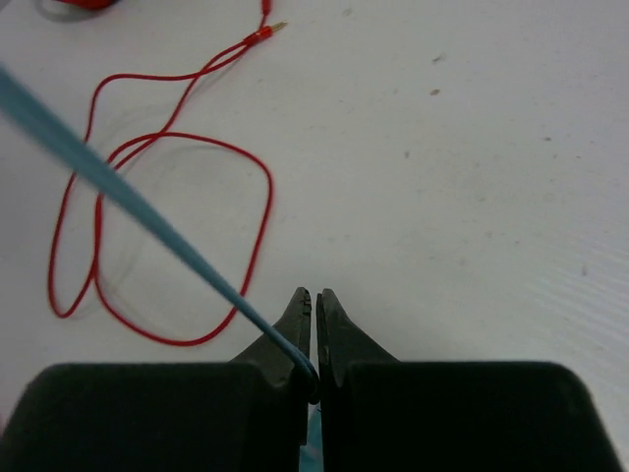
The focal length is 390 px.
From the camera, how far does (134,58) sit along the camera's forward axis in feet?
1.147

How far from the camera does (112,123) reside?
0.320 m

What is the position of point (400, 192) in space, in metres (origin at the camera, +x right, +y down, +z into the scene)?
(0.045, -0.026, 0.216)

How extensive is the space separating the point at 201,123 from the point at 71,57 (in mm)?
212

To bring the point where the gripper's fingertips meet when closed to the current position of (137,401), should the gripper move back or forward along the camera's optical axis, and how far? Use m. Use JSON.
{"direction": "back", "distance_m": 0.117}

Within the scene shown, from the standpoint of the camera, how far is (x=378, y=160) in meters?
0.228

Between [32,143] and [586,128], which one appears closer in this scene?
[586,128]

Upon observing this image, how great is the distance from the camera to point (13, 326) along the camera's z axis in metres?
0.259

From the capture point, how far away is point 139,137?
0.988ft

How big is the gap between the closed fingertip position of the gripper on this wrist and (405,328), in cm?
6.0

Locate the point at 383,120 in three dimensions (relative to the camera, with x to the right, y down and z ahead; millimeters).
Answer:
(40, -73, 239)

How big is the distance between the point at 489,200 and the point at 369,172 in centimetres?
6.8

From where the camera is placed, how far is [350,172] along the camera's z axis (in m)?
0.231

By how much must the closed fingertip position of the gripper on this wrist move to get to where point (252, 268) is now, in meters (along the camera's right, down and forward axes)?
(-0.037, -0.006, 0.074)

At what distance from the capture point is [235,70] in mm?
300

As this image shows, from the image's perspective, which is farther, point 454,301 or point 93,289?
point 93,289

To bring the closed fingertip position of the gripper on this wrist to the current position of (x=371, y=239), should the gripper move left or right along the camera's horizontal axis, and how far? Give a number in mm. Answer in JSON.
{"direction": "right", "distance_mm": 30}

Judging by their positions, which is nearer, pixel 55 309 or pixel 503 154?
pixel 503 154

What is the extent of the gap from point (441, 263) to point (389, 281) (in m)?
0.027

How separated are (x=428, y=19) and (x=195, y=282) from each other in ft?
0.767

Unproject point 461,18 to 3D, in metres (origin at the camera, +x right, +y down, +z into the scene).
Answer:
(0.095, -0.147, 0.255)

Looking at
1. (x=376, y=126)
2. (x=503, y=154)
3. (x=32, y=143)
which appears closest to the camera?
(x=503, y=154)

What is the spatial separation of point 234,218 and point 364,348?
0.170 meters

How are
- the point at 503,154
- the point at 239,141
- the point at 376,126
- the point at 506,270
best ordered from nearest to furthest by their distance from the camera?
1. the point at 506,270
2. the point at 503,154
3. the point at 376,126
4. the point at 239,141

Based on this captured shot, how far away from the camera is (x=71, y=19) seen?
41.7 centimetres

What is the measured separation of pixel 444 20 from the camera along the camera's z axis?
0.258m

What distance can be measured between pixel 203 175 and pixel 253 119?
53mm
